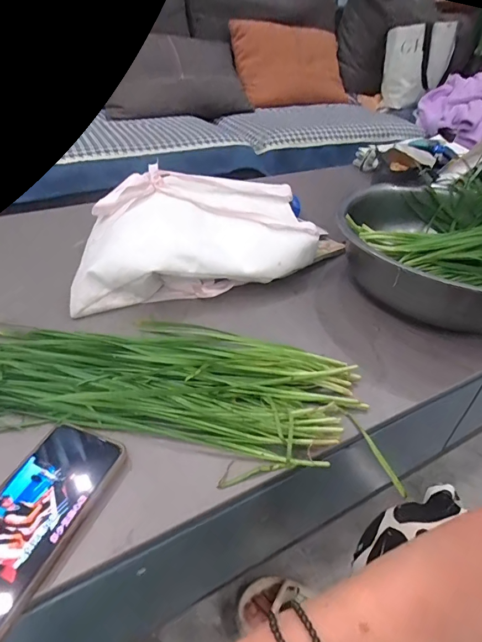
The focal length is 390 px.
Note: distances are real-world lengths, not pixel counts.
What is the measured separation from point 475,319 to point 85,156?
1014 mm

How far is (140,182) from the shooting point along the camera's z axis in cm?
66.9

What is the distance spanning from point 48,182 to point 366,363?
88.9 cm

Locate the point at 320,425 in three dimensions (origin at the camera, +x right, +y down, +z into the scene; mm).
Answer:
(76, 100, 373)

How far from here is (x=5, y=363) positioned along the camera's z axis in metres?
0.435

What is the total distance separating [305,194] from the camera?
1.094 meters

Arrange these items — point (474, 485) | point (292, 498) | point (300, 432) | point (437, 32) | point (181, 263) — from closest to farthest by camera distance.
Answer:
1. point (300, 432)
2. point (181, 263)
3. point (292, 498)
4. point (474, 485)
5. point (437, 32)

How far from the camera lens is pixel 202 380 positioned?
16.50 inches

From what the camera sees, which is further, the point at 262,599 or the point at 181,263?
the point at 262,599

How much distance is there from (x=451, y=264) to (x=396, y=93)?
1499 mm

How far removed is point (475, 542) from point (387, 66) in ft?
6.750

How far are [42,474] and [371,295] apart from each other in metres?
0.450

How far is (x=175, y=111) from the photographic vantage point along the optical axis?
1497 mm

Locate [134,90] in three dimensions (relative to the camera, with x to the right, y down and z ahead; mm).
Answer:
(-392, -846, 1432)

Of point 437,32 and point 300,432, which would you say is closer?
point 300,432

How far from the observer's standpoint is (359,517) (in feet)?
2.241

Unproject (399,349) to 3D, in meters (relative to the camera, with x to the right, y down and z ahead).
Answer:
(0.202, 0.036, 0.497)

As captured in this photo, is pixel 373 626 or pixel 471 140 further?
pixel 471 140

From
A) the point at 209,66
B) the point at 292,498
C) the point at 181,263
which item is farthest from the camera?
the point at 209,66

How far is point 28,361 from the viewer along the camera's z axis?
439mm

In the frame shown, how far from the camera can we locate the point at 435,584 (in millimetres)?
206

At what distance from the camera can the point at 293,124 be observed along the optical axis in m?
1.397
